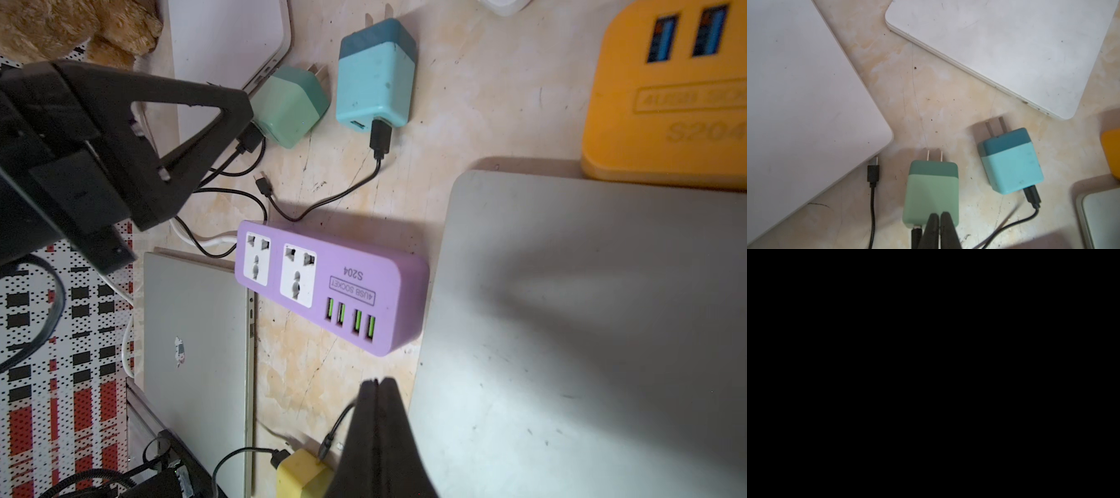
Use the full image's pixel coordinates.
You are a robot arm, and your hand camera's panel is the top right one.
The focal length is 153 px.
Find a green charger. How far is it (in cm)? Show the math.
Location: (932, 189)
Edge pixels: (906, 193), (958, 192)
Size in the image = √((958 − 906)² + (193 − 192)²) = 52 px
Real size ≈ 4.0 cm
Distance from the camera = focal length × real size ÷ size in the image = 153 × 4.0 ÷ 52 = 11.8 cm
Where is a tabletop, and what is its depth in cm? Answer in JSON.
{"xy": [931, 94], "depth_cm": 16.0}
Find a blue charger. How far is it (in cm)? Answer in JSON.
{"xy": [1010, 162], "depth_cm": 12.7}
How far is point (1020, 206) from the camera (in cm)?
14.8
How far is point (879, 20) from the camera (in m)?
0.170
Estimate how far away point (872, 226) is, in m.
0.140
